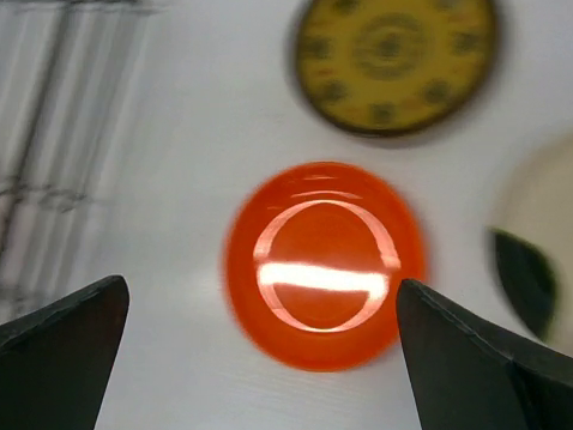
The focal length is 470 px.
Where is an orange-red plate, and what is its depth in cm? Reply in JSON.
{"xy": [324, 243], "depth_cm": 35.2}
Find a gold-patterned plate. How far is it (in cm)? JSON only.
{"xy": [396, 43], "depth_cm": 35.7}
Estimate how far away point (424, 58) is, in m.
0.347
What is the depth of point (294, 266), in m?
0.357
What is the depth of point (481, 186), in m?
0.323
